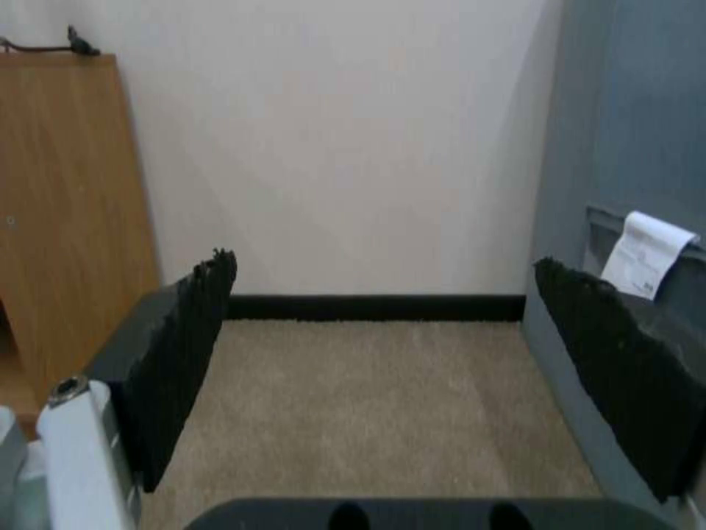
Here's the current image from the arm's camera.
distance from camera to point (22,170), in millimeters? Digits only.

492

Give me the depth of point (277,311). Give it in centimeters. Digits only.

83.6

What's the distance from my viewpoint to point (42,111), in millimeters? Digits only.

523

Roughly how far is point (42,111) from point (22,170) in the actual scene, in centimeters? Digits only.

7.7

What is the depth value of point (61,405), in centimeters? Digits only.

6.5

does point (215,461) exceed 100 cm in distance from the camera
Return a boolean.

False

